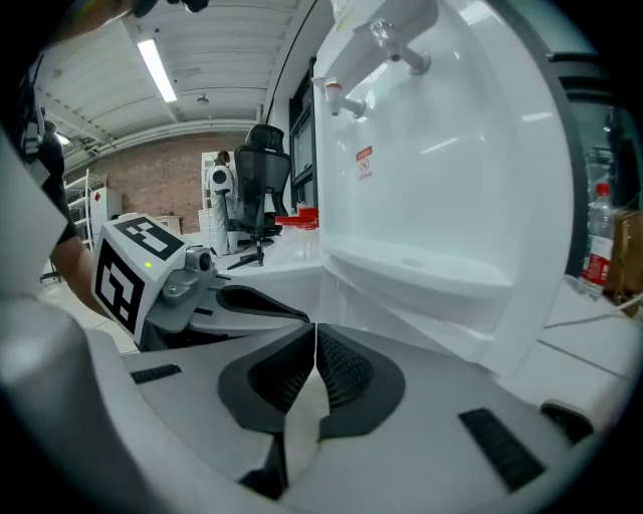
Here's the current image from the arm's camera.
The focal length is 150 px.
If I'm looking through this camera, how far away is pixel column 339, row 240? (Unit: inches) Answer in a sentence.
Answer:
Pixel column 339, row 240 lies at roughly 9.2 in from the camera.
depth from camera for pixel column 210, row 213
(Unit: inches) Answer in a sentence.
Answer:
The distance between the camera and pixel column 210, row 213 comes out to 89.2 in.
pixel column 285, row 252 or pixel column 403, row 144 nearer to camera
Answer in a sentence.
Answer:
Of pixel column 285, row 252 and pixel column 403, row 144, the one in front from the camera's view is pixel column 403, row 144.
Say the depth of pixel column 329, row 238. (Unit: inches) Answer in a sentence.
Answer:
Seen from the camera, pixel column 329, row 238 lies at a depth of 10.0 in.
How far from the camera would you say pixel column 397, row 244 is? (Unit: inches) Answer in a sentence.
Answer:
In this image, the depth of pixel column 397, row 244 is roughly 6.2 in.
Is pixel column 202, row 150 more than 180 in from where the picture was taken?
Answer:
no
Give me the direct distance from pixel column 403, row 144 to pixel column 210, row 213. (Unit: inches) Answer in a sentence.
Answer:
The segment joining pixel column 403, row 144 and pixel column 210, row 213 has a length of 117.7 in.
